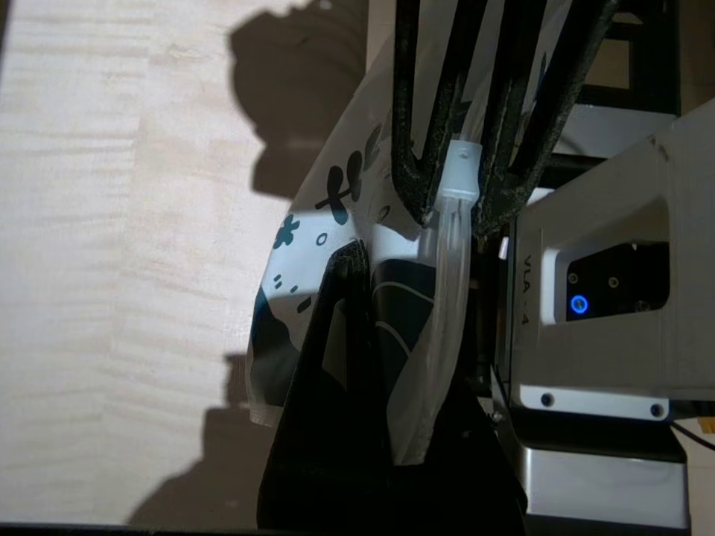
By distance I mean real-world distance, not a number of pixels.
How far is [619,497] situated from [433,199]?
1.460 ft

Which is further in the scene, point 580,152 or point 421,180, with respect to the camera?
point 580,152

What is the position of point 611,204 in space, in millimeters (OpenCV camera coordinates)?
(165, -42, 323)

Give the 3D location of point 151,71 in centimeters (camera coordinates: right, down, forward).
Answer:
(-12.0, -11.5, 27.3)

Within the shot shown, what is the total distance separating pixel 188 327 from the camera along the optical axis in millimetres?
254

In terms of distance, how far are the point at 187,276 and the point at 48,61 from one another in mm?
150

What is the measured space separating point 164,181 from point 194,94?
0.055 meters

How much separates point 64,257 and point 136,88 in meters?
0.106

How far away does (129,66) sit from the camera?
271mm

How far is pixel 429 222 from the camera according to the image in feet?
0.271

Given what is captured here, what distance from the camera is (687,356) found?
24.2 centimetres

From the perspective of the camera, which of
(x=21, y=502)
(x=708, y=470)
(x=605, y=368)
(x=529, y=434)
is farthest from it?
(x=708, y=470)

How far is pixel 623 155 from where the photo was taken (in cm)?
31.5

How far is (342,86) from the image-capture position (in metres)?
0.292

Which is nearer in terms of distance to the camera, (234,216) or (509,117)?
(509,117)

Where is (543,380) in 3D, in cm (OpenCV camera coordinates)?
(14.8, 9.0, 39.2)

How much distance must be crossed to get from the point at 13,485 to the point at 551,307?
38.4 centimetres

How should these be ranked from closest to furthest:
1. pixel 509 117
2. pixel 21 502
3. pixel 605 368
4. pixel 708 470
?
pixel 509 117
pixel 21 502
pixel 605 368
pixel 708 470

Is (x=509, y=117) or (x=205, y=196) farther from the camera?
(x=205, y=196)

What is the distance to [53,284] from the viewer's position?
0.246 meters

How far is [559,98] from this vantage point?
74 mm

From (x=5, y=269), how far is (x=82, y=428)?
94 millimetres

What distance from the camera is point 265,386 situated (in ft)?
0.425
